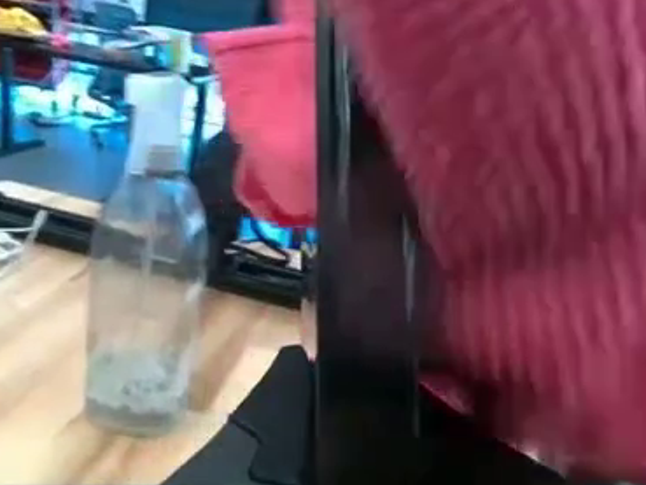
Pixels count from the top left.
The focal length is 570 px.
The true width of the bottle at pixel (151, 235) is 3.0 in.
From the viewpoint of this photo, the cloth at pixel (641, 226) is 2.9 in away.
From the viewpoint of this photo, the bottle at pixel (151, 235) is 14.5 in away.
